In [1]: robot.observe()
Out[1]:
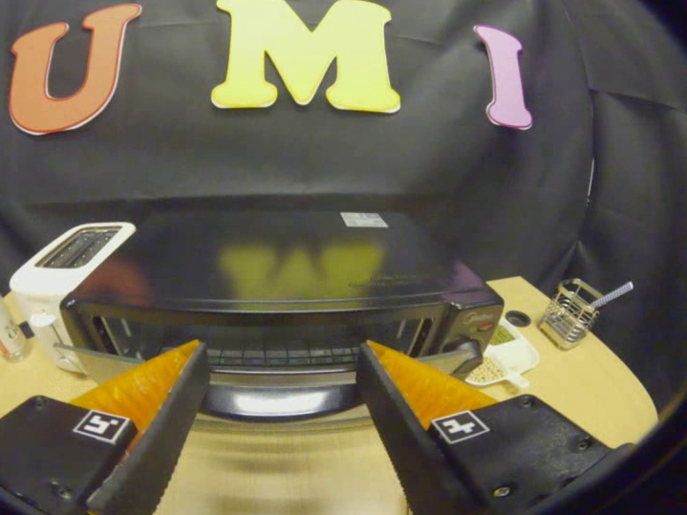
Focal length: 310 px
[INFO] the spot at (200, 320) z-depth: 16.8 cm
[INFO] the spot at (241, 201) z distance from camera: 50.0 cm
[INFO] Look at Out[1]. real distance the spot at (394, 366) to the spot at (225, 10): 65.1 cm
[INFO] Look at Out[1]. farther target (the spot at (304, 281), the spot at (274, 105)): the spot at (274, 105)
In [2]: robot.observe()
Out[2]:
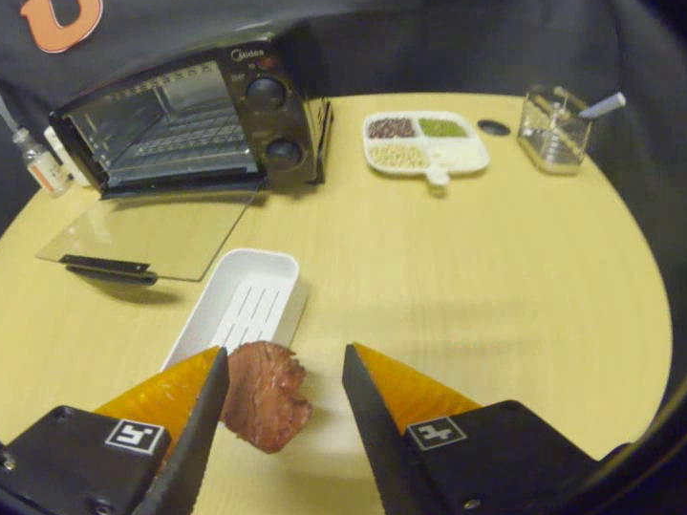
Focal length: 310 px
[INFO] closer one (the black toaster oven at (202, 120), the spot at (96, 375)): the spot at (96, 375)
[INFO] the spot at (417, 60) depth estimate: 49.7 cm
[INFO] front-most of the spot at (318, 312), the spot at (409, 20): the spot at (318, 312)
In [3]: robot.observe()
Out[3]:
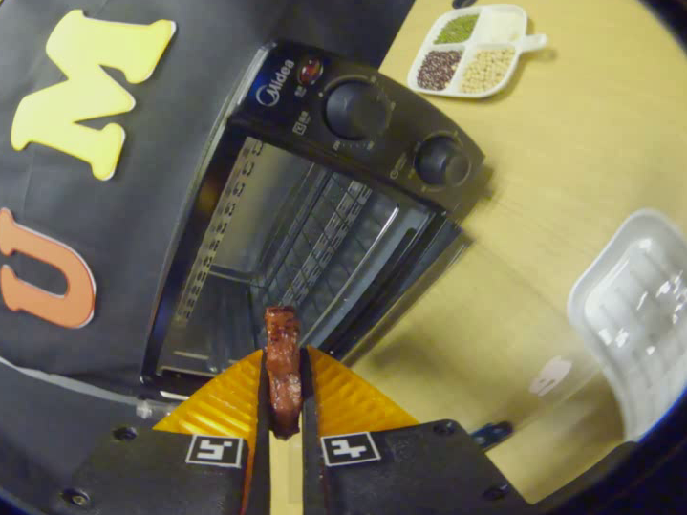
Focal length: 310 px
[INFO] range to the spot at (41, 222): 39.9 cm
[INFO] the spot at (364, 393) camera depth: 10.5 cm
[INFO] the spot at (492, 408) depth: 16.3 cm
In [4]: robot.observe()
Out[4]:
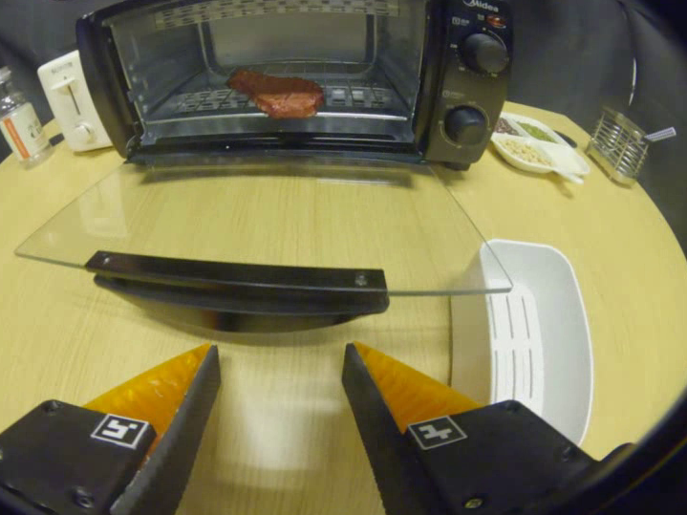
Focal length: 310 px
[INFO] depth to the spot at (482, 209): 23.8 cm
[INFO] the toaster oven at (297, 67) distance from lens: 33.5 cm
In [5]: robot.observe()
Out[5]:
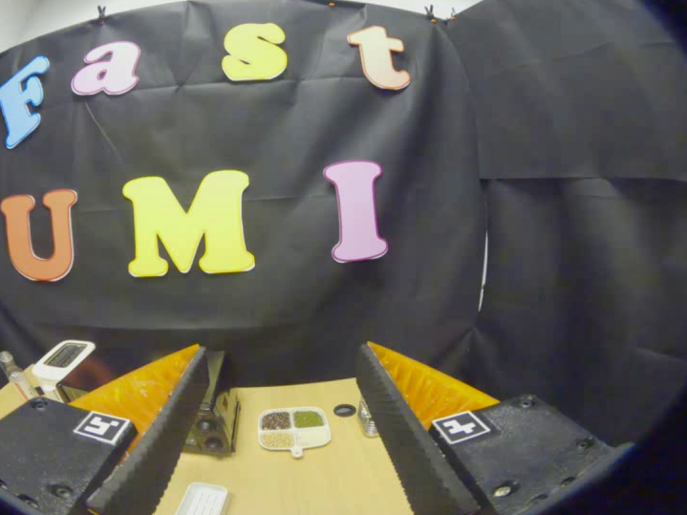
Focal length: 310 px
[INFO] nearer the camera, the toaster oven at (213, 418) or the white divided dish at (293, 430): the toaster oven
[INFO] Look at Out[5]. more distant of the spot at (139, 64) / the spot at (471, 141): the spot at (471, 141)
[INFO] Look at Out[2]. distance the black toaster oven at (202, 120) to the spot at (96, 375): 45.4 cm
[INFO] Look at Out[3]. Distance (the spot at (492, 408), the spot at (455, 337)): 7.2 cm
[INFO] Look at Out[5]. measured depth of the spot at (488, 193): 89.9 cm
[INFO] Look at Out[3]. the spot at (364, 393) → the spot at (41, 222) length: 70.2 cm
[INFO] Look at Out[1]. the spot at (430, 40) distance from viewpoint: 47.1 cm
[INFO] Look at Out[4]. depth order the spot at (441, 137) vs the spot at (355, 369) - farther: the spot at (441, 137)
